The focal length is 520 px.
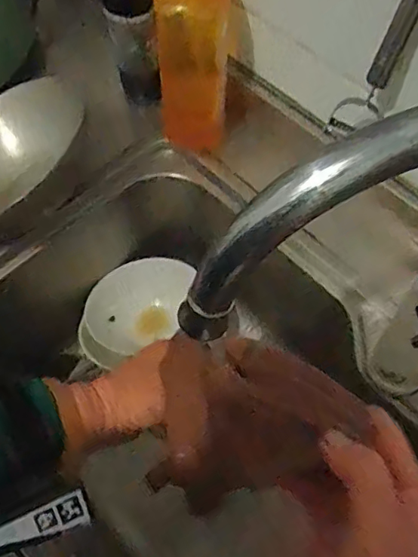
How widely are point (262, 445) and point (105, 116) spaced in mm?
548

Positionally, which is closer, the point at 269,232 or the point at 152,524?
the point at 269,232

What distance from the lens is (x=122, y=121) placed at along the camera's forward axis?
72.4cm

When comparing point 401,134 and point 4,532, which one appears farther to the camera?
point 4,532

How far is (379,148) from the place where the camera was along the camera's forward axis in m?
0.196

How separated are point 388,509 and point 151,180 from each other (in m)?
0.548

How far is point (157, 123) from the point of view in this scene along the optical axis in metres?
0.716

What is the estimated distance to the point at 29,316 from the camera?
0.750 meters

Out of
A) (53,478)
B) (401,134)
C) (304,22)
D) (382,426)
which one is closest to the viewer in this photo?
(401,134)

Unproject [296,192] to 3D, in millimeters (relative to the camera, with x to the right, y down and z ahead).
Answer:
(34, -33, 204)

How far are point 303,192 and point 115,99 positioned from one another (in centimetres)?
56.8

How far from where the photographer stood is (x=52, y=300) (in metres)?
0.757

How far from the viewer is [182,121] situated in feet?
2.320

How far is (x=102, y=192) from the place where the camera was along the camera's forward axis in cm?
69.6

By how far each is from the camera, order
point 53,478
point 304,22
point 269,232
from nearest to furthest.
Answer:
point 269,232
point 53,478
point 304,22

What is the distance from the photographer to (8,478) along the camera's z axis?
13.90 inches

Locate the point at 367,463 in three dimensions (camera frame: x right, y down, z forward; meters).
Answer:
(0.079, 0.092, 0.247)

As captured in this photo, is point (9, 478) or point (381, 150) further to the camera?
point (9, 478)

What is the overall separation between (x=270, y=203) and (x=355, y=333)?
402mm

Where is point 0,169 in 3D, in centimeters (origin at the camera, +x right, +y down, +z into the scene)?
(-26.7, -13.7, 71.8)

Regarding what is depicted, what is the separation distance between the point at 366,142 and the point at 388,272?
42.2cm

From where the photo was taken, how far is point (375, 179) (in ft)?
0.659

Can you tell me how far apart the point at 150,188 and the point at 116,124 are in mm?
92
